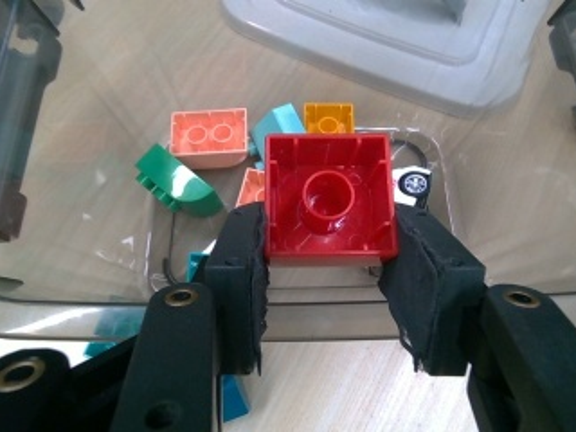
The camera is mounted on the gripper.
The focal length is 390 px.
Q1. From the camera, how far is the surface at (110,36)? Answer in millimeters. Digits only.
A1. 310

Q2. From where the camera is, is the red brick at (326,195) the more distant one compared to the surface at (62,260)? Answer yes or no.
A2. No

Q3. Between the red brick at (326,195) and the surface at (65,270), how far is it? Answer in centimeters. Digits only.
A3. 20.7

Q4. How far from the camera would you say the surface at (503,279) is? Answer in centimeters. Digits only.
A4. 23.8

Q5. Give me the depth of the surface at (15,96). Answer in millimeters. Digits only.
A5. 149

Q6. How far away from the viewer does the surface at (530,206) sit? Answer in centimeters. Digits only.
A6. 25.4

